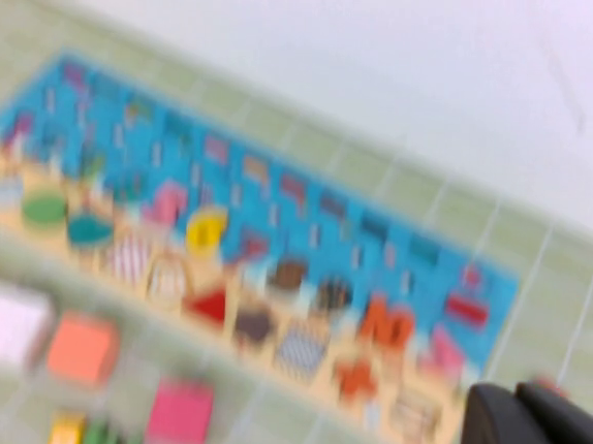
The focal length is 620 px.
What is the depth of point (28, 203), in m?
0.502
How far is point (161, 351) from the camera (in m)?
0.456
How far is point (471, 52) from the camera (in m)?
0.473
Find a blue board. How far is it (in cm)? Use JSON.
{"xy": [119, 134], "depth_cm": 54.1}
